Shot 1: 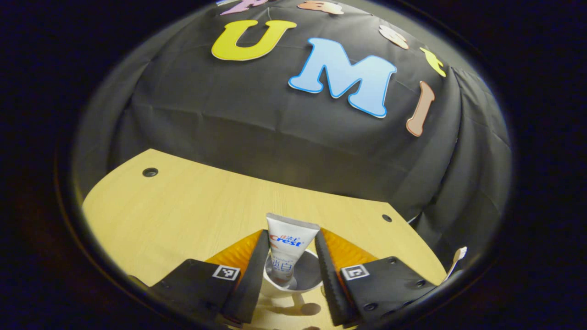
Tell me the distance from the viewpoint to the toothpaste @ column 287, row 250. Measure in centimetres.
approx. 11.3 centimeters
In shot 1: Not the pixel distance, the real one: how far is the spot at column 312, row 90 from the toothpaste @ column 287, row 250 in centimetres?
approx. 45.8 centimeters
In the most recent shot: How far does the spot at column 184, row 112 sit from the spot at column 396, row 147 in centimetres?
approx. 83.7 centimeters
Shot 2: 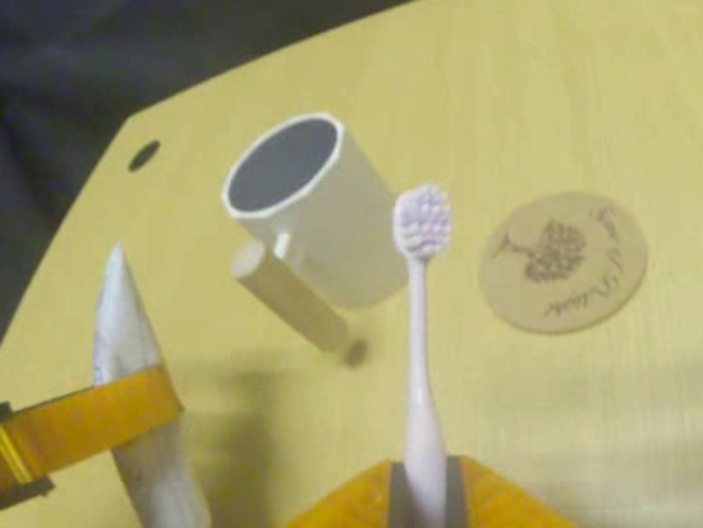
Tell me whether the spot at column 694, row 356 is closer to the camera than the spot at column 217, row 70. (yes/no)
yes
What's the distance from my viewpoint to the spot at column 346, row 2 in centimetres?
approx. 60.6 centimeters
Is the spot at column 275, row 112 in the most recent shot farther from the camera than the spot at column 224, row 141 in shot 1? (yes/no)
yes
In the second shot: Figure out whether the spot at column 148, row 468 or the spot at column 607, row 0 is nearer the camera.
the spot at column 148, row 468
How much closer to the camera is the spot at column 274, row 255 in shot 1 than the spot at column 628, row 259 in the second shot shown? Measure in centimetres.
12.0 centimeters
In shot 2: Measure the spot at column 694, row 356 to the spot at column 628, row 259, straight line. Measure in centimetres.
approx. 6.5 centimeters
